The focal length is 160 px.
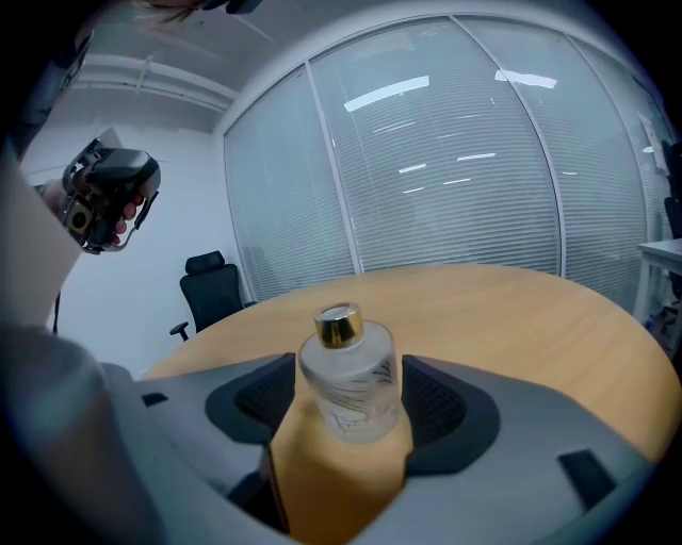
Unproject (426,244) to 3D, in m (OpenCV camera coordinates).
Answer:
(0.393, -0.147, 0.701)

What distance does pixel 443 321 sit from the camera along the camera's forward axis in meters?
0.217

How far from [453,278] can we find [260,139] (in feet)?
4.952

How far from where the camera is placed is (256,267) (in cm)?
124.4

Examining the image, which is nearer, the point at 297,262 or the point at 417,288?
the point at 417,288

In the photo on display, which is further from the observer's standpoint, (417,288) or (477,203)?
(477,203)

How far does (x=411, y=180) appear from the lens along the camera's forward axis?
65.6cm

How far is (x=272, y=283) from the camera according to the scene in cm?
120.6

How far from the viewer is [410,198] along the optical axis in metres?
0.680

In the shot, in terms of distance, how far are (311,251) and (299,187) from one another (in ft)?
1.340

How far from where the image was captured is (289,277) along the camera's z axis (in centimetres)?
111.1

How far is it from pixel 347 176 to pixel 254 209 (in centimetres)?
79.3

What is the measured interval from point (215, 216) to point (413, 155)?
5.641 ft

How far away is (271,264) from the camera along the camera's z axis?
1161 millimetres

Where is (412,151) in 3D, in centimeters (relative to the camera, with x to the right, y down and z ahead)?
(32.9, -58.5, 61.4)

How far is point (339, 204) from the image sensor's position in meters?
0.827

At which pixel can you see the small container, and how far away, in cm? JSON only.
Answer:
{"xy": [346, 383], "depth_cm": 7.1}

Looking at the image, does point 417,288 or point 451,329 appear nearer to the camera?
point 451,329
